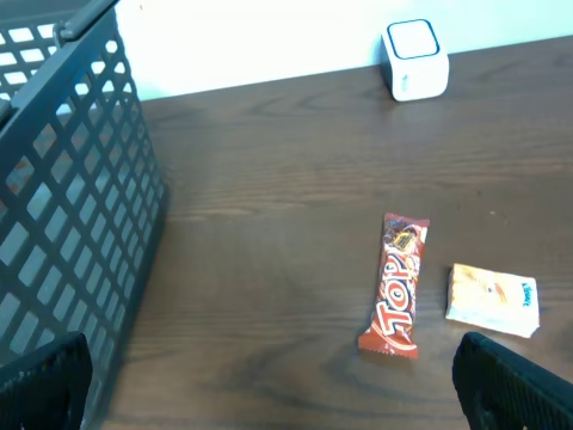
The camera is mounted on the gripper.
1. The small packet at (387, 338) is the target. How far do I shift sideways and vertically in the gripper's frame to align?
11.1 cm right and 19.1 cm down
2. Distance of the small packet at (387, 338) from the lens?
36.3 cm
